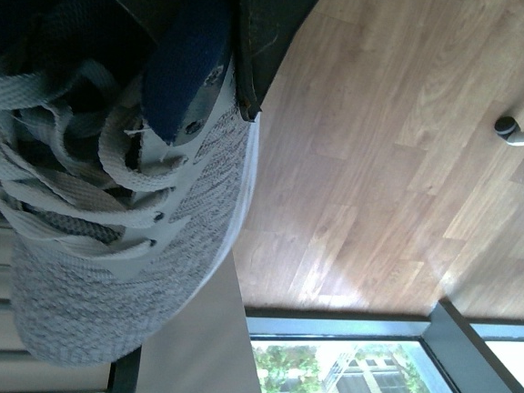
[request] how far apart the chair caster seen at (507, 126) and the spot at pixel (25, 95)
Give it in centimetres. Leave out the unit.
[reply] 113.9
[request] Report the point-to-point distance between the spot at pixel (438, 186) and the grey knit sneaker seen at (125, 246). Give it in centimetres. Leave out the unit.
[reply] 111.2
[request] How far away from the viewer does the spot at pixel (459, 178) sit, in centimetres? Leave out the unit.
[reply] 106.5
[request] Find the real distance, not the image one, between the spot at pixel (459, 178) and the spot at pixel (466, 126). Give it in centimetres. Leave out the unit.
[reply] 17.3
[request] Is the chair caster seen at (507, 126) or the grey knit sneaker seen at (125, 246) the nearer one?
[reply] grey knit sneaker
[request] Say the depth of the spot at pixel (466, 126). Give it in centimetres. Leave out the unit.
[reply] 96.5
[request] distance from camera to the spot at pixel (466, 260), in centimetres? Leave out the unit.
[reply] 128.4
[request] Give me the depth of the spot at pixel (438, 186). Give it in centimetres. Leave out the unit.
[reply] 106.4
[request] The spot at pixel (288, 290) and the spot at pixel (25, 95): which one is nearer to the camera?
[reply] spot at pixel (25, 95)
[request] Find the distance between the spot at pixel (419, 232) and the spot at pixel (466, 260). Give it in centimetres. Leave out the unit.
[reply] 28.5
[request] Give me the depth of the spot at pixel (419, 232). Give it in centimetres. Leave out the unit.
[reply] 115.4
